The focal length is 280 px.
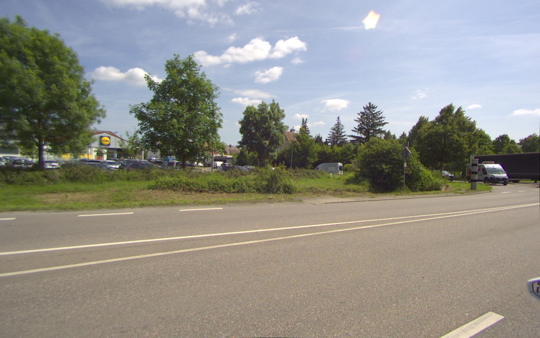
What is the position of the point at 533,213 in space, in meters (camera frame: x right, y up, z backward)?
(9.34, -1.47, -9.90)

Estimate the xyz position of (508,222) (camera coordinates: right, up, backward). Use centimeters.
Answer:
(696, -144, -816)

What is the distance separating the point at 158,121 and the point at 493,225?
1907 cm

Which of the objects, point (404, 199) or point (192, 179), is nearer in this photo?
point (404, 199)

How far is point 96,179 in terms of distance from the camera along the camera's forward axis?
15.2 m

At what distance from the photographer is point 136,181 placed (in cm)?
1628

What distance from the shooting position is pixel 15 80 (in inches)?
480

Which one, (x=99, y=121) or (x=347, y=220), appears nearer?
(x=347, y=220)

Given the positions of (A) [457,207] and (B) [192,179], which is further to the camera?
(B) [192,179]

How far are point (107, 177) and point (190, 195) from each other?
5.66 metres

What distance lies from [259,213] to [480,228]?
6.11 meters

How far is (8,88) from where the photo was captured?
12.4 metres

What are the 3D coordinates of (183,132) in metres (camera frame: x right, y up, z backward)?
(-6.50, 2.73, -20.38)

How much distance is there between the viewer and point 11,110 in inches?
505

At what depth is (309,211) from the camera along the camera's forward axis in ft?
32.1

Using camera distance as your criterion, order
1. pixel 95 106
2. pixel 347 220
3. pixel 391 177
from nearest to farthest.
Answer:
pixel 347 220
pixel 95 106
pixel 391 177

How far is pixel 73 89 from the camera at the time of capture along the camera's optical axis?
539 inches

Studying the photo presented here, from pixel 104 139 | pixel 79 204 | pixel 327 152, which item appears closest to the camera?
pixel 79 204

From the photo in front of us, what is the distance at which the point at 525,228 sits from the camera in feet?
24.1

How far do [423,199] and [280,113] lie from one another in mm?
18251

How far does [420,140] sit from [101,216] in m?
37.3

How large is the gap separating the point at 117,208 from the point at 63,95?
7.49 meters

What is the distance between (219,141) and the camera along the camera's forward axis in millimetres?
23767
